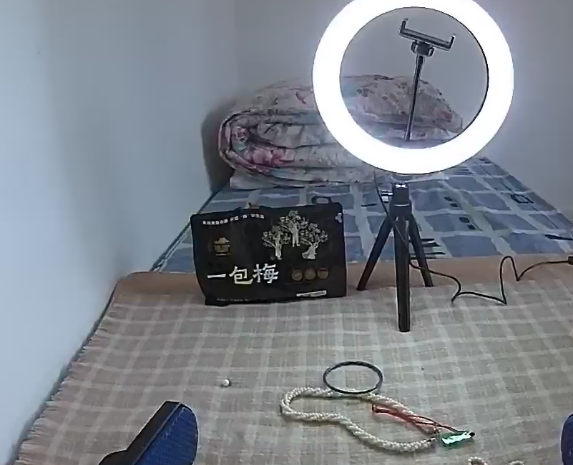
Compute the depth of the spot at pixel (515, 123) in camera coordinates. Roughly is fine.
168 centimetres

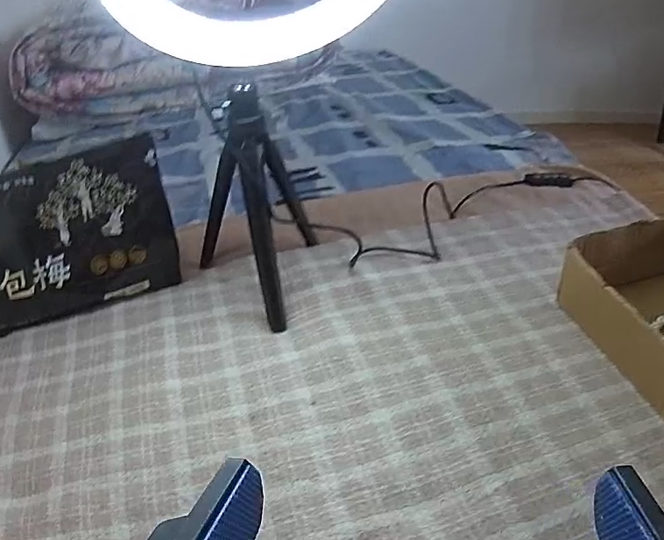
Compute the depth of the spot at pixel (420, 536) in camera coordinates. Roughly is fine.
28 centimetres

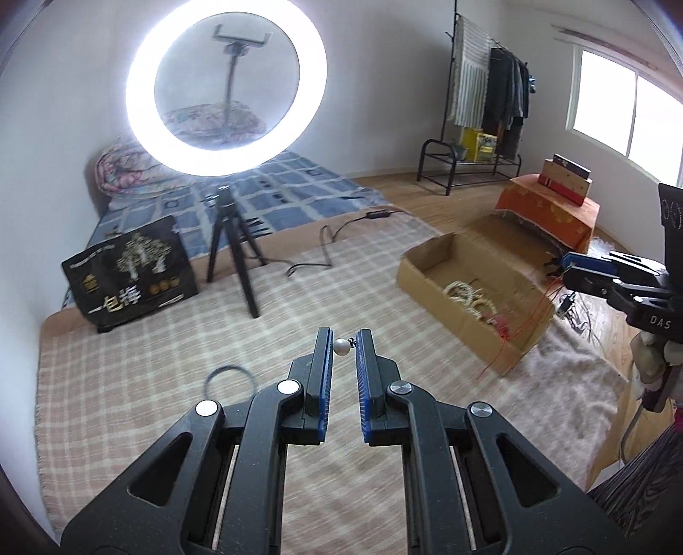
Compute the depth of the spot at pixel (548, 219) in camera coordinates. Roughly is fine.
125 centimetres

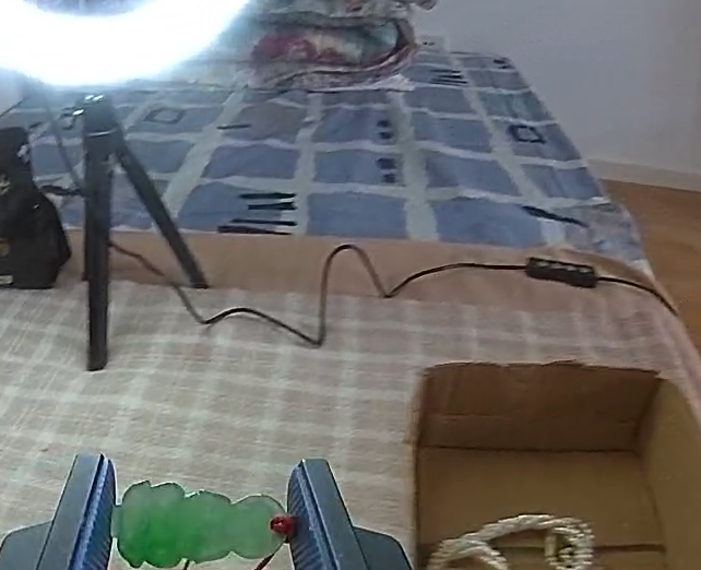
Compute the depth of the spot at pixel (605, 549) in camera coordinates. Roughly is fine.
35 centimetres

